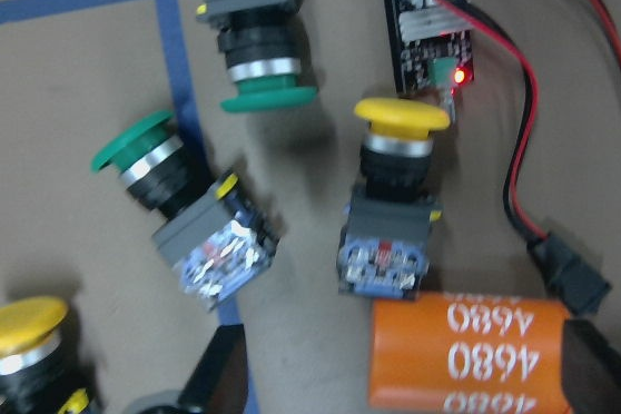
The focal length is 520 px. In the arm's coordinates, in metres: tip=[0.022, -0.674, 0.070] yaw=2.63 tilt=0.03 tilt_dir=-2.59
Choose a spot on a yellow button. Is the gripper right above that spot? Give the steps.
Yellow button: pixel (28, 319)
Spot straight below the gripper: (389, 280)
Gap right in the picture ≈ -0.151 m
Gap up in the picture ≈ -0.016 m
Picture right, in the arm's axes = (cos(yaw), sin(yaw)) = (cos(2.63), sin(2.63)) = (-0.872, 0.490)
Picture up, in the arm's axes = (-sin(yaw), cos(yaw)) = (-0.490, -0.872)
Move = gap right * picture right + gap up * picture up = -0.151 * (-0.872, 0.490) + (-0.016) * (-0.490, -0.872) = (0.140, -0.060) m
Target = tip + move = (0.022, -0.674) + (0.140, -0.060) = (0.162, -0.734) m
Distance to move = sqrt(0.140^2 + (-0.060)^2) = 0.152 m
Lined up (within 0.02 m)? 0.152 >= 0.02, so no
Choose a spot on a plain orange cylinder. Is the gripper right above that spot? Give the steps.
Plain orange cylinder: pixel (449, 352)
Spot straight below the gripper: (389, 280)
Gap right in the picture ≈ 0.022 m
Gap up in the picture ≈ -0.024 m
Picture right, in the arm's axes = (cos(yaw), sin(yaw)) = (cos(2.63), sin(2.63)) = (-0.872, 0.490)
Picture up, in the arm's axes = (-sin(yaw), cos(yaw)) = (-0.490, -0.872)
Move = gap right * picture right + gap up * picture up = 0.022 * (-0.872, 0.490) + (-0.024) * (-0.490, -0.872) = (-0.007, 0.032) m
Target = tip + move = (0.022, -0.674) + (-0.007, 0.032) = (0.015, -0.642) m
Distance to move = sqrt((-0.007)^2 + 0.032^2) = 0.033 m
Lined up (within 0.02 m)? 0.033 >= 0.02, so no
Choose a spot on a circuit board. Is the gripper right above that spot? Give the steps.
Circuit board: pixel (426, 32)
Spot straight below the gripper: (389, 280)
Gap right in the picture ≈ 0.018 m
Gap up in the picture ≈ 0.100 m
Picture right, in the arm's axes = (cos(yaw), sin(yaw)) = (cos(2.63), sin(2.63)) = (-0.872, 0.490)
Picture up, in the arm's axes = (-sin(yaw), cos(yaw)) = (-0.490, -0.872)
Move = gap right * picture right + gap up * picture up = 0.018 * (-0.872, 0.490) + 0.100 * (-0.490, -0.872) = (-0.065, -0.078) m
Target = tip + move = (0.022, -0.674) + (-0.065, -0.078) = (-0.043, -0.752) m
Distance to move = sqrt((-0.065)^2 + (-0.078)^2) = 0.102 m
Lined up (within 0.02 m)? 0.102 >= 0.02, so no
